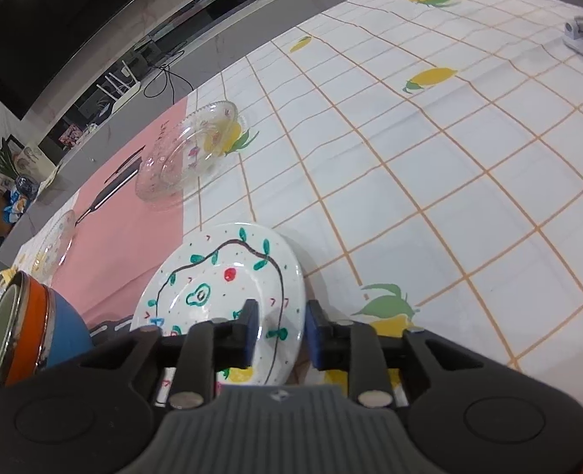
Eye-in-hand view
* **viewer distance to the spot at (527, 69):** 17.9cm
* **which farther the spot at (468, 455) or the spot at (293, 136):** the spot at (293, 136)
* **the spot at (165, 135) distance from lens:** 41.0cm
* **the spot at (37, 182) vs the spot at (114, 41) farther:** the spot at (37, 182)
